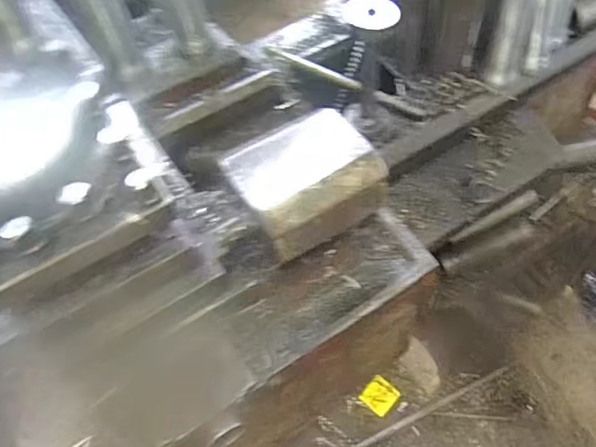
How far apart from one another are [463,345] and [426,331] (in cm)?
10.3

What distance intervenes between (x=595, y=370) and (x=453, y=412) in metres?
0.400

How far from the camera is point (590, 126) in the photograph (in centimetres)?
102.4

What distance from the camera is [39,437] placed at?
1.716ft

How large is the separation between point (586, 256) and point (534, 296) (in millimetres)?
226

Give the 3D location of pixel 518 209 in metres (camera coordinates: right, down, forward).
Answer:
(0.402, -0.025, 0.959)

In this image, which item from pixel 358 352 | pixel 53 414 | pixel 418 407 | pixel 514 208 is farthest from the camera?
pixel 418 407

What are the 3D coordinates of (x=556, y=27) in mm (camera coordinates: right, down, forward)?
(361, -272, 740)

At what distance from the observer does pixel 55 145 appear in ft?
1.414

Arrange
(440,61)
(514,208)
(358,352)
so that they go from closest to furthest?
(358,352)
(440,61)
(514,208)

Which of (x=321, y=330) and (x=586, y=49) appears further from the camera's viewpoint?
(x=586, y=49)

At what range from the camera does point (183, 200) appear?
1.868 ft

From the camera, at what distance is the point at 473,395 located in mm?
1326

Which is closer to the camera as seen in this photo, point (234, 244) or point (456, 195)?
point (234, 244)

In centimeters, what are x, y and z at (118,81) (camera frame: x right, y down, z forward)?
(-22.1, -17.8, 75.6)

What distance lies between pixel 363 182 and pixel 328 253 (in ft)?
0.307

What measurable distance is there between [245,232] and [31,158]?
193mm

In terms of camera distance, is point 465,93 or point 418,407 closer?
point 465,93

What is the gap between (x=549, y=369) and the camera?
1.388 m

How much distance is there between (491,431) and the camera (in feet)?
4.208

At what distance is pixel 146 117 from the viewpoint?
2.503 feet

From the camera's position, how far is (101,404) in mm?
528

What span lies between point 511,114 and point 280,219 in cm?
47.3
